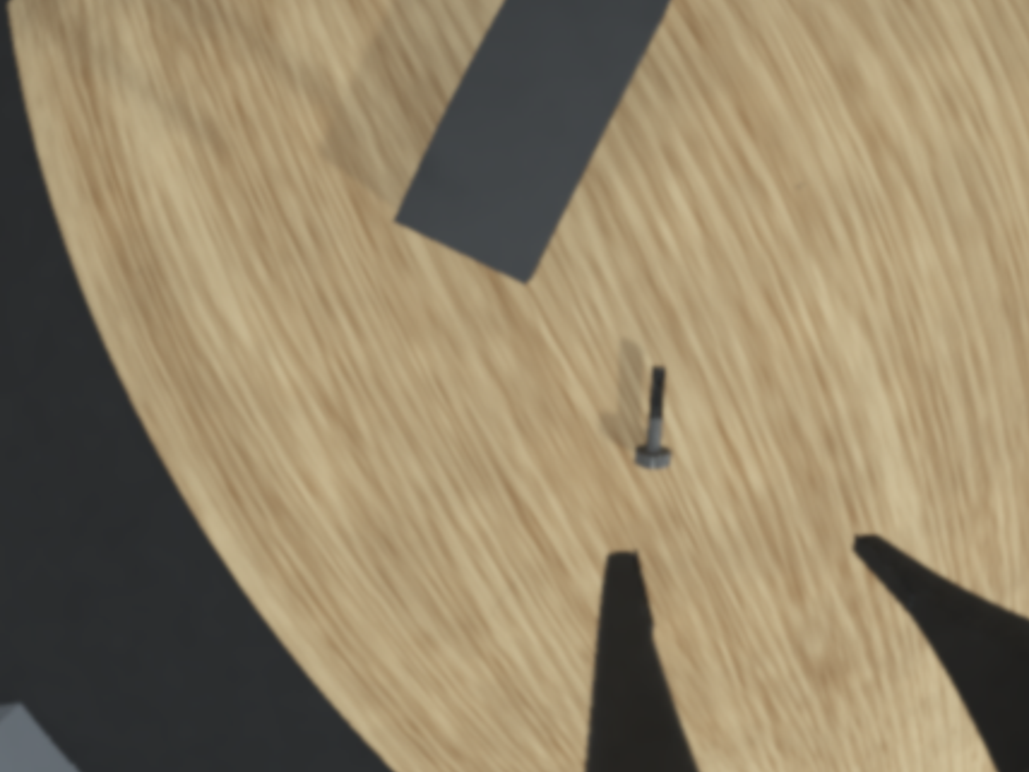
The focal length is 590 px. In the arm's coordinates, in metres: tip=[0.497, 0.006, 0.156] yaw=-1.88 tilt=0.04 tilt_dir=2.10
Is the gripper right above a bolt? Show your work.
Bolt: pixel (655, 419)
Spot straight below the gripper: (678, 413)
Offset right in the picture ≈ -0.011 m
Offset up in the picture ≈ 0.001 m
Picture right, in the arm's axes = (cos(yaw), sin(yaw)) = (cos(-1.88), sin(-1.88)) = (-0.304, -0.953)
Picture up, in the arm's axes = (-sin(yaw), cos(yaw)) = (0.953, -0.304)
Move = offset right × picture right + offset up × picture up = -0.011 × (-0.304, -0.953) + 0.001 × (0.953, -0.304) = (0.004, 0.010) m
New position = tip + move = (0.497, 0.006) + (0.004, 0.010) = (0.501, 0.016) m
Distance to move = √(0.004² + 0.010²) = 0.011 m
Lined up (within 0.02 m)? 0.011 < 0.02, so yes
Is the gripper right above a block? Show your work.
Block: pixel (534, 107)
Spot straight below the gripper: (678, 413)
Offset right in the picture ≈ -0.053 m
Offset up in the picture ≈ 0.111 m
Picture right, in the arm's axes = (cos(yaw), sin(yaw)) = (cos(-1.88), sin(-1.88)) = (-0.304, -0.953)
Picture up, in the arm's axes = (-sin(yaw), cos(yaw)) = (0.953, -0.304)
Move = offset right × picture right + offset up × picture up = -0.053 × (-0.304, -0.953) + 0.111 × (0.953, -0.304) = (0.122, 0.017) m
New position = tip + move = (0.497, 0.006) + (0.122, 0.017) = (0.619, 0.023) m
Distance to move = √(0.122² + 0.017²) = 0.123 m
Lined up (within 0.02 m)? 0.123 ≥ 0.02, so no
